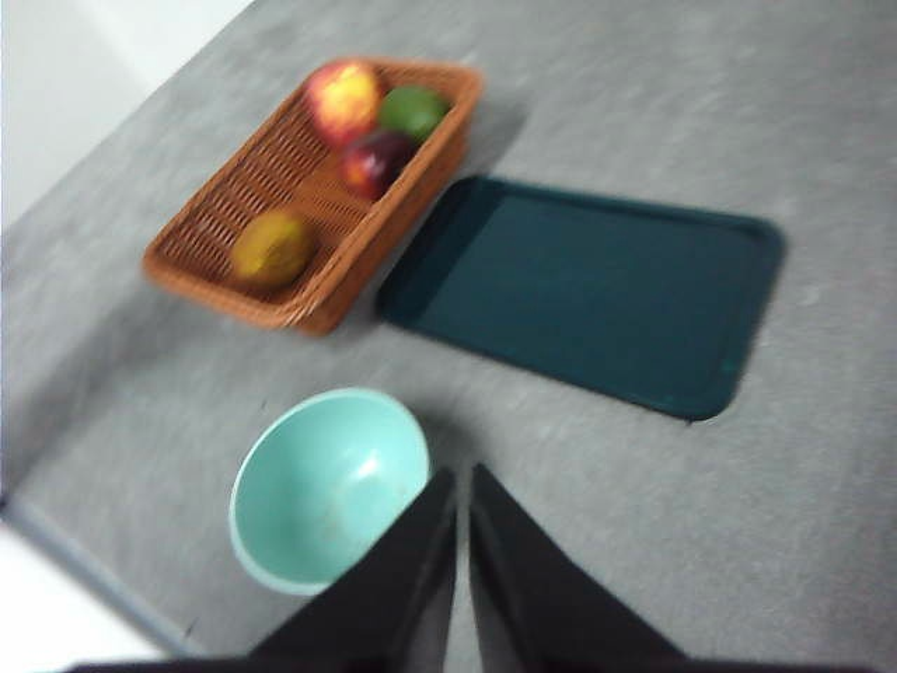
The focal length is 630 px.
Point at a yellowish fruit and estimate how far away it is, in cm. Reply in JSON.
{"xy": [274, 248], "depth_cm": 50.0}
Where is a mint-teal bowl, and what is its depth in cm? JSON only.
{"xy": [330, 485], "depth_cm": 41.4}
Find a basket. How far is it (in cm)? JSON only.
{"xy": [226, 211], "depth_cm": 57.3}
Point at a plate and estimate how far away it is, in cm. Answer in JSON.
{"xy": [589, 288], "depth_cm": 45.0}
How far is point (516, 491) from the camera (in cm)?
38.5
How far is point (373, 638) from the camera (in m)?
0.069
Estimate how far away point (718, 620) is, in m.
0.317
